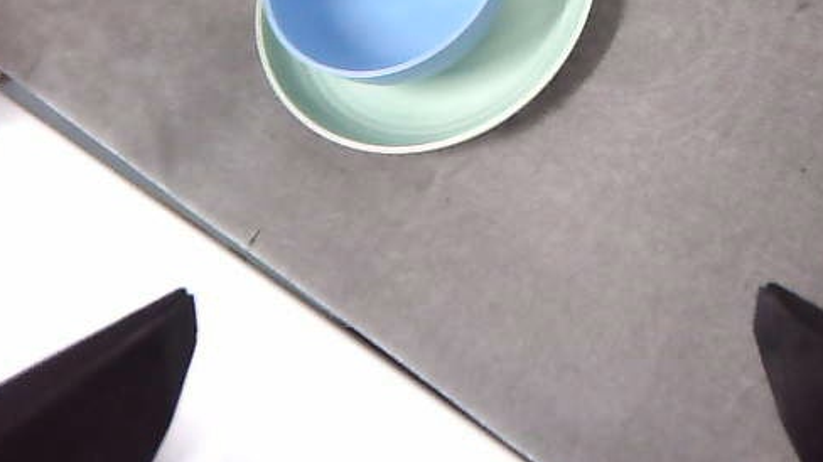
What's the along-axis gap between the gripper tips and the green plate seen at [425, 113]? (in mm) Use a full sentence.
The forward distance from the fingertips along the approach axis to the green plate seen at [425, 113] is 284 mm.

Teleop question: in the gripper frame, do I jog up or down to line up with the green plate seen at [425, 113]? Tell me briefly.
Move down.

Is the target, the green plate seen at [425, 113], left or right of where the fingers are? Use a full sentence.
For alignment with the green plate seen at [425, 113], the direction of travel is left.

